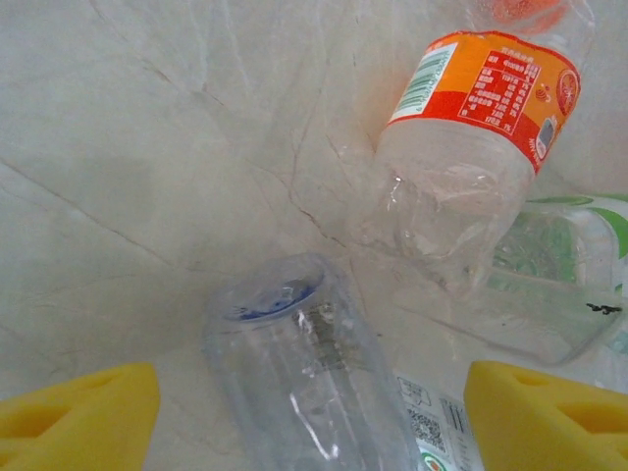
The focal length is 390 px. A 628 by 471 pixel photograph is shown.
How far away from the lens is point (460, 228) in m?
0.109

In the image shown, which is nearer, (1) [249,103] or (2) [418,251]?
(2) [418,251]

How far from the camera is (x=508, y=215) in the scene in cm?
11.4

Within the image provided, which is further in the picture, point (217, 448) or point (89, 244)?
point (217, 448)

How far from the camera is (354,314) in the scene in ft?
0.531

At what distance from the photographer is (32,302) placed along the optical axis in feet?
0.364

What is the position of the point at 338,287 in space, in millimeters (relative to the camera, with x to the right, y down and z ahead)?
(12, 21, 158)

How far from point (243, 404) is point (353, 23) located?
154 mm

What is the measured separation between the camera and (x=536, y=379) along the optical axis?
0.258 ft

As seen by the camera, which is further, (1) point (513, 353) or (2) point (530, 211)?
(2) point (530, 211)

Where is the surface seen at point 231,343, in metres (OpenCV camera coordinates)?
(-0.028, 0.039, 0.139)

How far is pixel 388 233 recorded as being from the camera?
119mm

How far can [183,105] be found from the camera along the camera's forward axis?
125 mm

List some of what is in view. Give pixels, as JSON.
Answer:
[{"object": "clear bottle", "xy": [304, 372]}]

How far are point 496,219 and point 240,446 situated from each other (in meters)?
0.122

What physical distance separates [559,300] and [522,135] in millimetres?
53

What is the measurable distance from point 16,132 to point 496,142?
13.7 centimetres

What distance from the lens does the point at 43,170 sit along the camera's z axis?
0.358 ft
